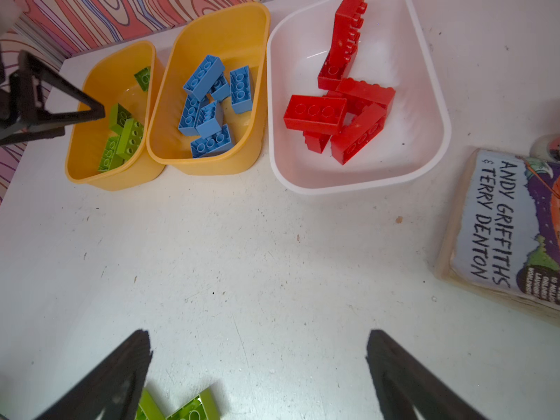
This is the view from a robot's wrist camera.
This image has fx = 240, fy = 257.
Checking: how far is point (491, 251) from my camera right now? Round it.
9 in

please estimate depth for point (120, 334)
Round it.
12 in

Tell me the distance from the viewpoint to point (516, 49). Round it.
12 in

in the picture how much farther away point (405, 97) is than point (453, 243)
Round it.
3 in

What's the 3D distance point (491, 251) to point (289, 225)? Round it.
7 in

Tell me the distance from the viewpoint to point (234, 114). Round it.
14 in

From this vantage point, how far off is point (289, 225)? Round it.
12 in

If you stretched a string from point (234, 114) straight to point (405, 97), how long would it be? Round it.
9 in

